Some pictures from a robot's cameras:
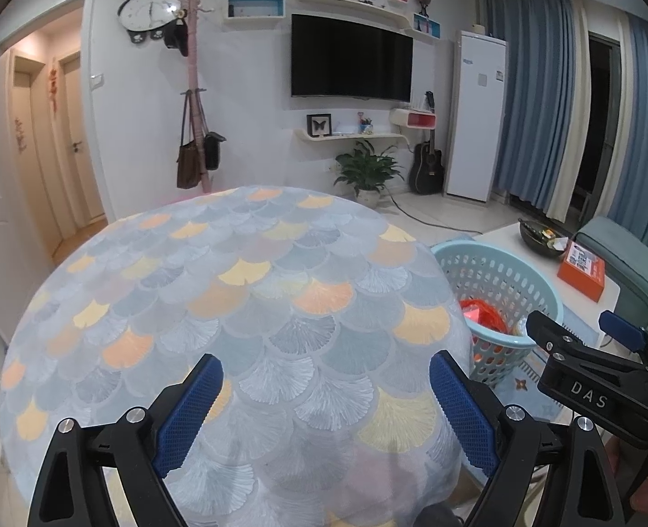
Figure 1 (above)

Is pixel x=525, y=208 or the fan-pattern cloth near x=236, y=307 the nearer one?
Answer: the fan-pattern cloth near x=236, y=307
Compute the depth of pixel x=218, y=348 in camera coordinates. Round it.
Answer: approx. 8 inches
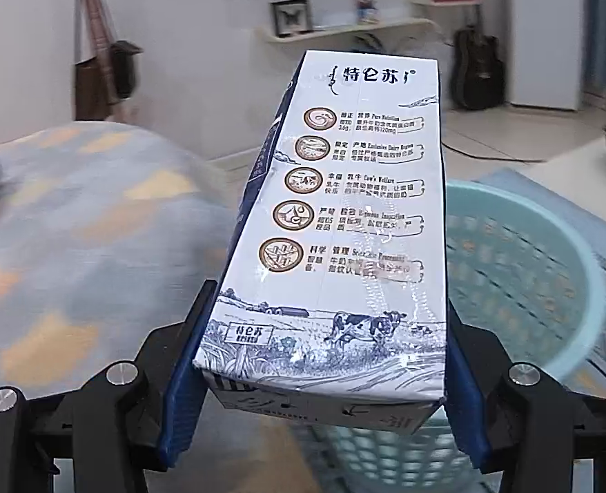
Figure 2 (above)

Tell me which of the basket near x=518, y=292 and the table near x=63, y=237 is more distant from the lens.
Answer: the basket
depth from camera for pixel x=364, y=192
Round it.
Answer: approx. 4 inches
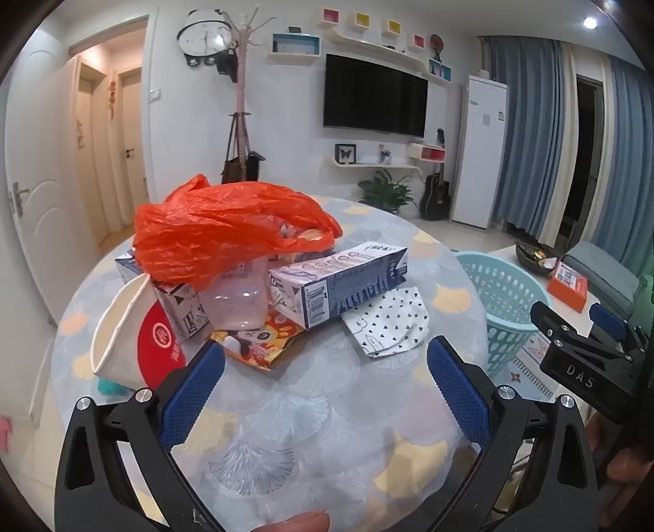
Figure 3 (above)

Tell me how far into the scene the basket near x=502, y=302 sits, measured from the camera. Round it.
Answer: approx. 20 inches
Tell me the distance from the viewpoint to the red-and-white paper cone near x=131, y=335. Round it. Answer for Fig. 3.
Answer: approx. 5 inches
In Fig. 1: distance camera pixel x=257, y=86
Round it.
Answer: approx. 59 inches
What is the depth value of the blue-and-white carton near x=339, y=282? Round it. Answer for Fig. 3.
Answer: approx. 8 inches
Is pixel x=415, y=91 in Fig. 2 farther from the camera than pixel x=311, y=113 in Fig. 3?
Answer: nope
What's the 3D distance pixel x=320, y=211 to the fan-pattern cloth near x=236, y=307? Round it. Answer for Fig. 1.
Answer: approx. 8 inches
